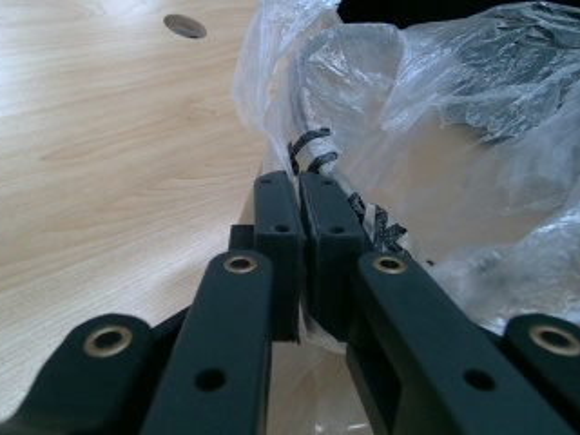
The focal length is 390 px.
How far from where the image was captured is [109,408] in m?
0.049

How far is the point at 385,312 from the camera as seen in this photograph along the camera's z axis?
0.067 meters

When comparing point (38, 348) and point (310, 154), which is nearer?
point (310, 154)

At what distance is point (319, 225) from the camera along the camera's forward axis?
9.1cm

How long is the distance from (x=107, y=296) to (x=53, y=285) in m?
0.029

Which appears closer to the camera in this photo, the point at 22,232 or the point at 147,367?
the point at 147,367

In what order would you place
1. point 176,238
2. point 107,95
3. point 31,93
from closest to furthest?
point 176,238, point 31,93, point 107,95

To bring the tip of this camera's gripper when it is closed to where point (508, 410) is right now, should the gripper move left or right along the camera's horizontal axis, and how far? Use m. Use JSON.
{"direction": "right", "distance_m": 0.027}

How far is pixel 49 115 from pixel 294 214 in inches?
10.52

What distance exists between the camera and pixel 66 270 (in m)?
0.217

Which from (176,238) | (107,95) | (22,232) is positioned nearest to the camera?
(22,232)

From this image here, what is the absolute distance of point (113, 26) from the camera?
0.383 metres

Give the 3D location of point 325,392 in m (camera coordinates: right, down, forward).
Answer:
(0.021, 0.103, 0.233)

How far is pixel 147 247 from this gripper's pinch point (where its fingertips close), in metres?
0.168

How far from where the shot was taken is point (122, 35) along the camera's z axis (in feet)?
1.249

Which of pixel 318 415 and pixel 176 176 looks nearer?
pixel 318 415

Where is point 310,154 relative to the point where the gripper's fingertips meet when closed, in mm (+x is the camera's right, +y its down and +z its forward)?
(8, -18, 36)

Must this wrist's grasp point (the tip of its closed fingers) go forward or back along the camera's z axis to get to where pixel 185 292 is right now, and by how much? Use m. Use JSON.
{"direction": "forward", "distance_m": 0.131}

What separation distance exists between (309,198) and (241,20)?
0.474 metres

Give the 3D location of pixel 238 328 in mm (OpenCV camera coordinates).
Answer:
(-8, 17, 60)

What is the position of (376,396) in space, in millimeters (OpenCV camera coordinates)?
(16, 34, 75)

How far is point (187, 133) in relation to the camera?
1.080 ft

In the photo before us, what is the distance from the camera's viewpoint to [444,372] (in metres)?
0.054

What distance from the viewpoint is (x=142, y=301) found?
223mm

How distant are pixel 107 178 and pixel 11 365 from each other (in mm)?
132

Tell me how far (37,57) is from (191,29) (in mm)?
178

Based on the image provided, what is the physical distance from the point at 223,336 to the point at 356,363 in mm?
37
